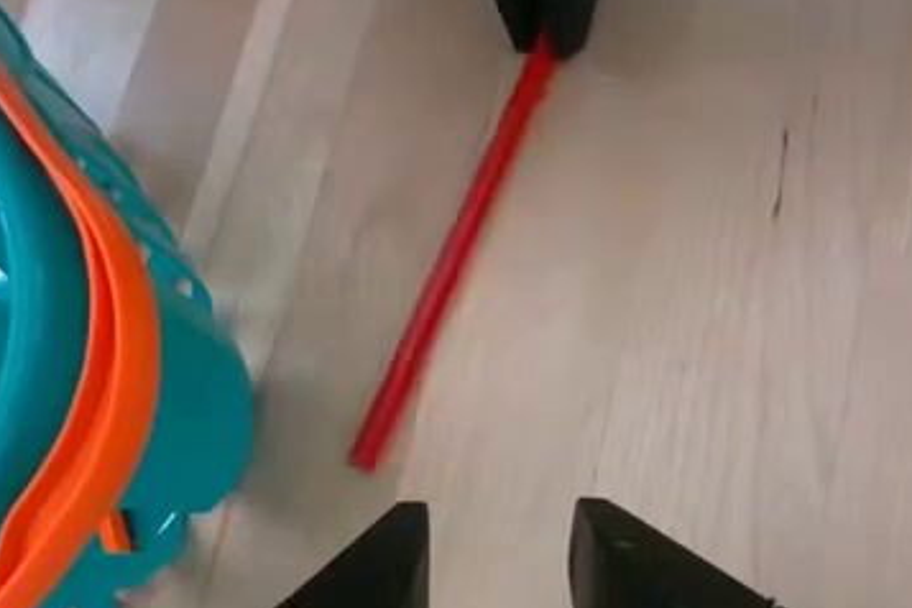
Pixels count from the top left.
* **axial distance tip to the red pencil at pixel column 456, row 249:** 118 mm
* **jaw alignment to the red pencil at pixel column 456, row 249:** left 2 mm; up 19 mm
